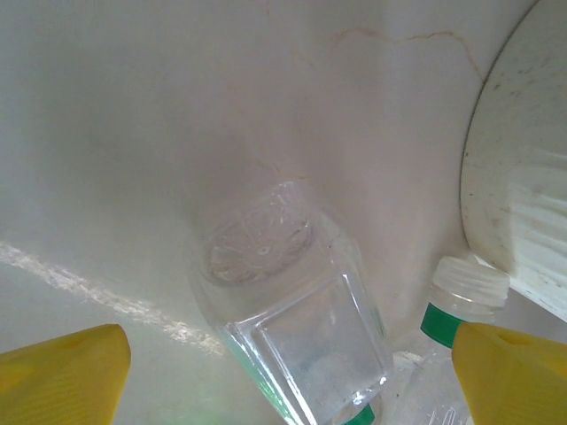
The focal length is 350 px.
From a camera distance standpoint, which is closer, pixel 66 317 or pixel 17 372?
pixel 17 372

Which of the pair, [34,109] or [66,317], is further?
[66,317]

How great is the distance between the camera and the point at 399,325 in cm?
23.0

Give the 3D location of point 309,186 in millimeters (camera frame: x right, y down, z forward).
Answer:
(12, -12, 170)

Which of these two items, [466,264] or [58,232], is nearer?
[58,232]

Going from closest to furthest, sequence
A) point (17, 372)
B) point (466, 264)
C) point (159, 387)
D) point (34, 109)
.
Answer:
point (17, 372) < point (34, 109) < point (159, 387) < point (466, 264)

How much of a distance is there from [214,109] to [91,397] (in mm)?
106

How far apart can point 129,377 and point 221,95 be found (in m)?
0.138

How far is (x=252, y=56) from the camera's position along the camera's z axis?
0.140m

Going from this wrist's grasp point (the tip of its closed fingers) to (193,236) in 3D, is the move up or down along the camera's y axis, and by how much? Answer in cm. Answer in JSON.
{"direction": "up", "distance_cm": 2.4}

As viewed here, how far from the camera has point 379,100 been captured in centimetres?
16.9

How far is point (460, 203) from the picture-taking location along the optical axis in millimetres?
214

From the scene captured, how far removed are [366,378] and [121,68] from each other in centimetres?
15.8

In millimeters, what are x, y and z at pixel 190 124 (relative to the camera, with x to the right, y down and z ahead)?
(-37, -35, 139)

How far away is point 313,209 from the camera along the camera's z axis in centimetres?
17.5

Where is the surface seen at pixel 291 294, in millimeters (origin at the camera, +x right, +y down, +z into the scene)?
(3, 27, 113)

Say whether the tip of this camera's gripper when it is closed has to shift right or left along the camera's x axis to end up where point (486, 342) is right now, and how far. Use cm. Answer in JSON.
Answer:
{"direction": "right", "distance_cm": 4.5}

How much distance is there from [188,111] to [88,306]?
93 mm

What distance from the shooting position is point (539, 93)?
0.532 ft

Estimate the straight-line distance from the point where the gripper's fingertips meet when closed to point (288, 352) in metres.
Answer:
0.031

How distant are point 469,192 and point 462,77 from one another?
0.065m

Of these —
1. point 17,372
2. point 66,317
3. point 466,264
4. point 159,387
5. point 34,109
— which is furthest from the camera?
point 466,264

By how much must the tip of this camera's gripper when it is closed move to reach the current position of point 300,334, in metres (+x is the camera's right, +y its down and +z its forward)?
(0.004, 0.007, 0.026)

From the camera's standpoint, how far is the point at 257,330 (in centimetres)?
11.1

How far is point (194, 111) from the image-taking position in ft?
0.453

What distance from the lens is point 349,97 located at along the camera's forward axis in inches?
6.40

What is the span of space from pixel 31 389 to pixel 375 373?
0.131 meters
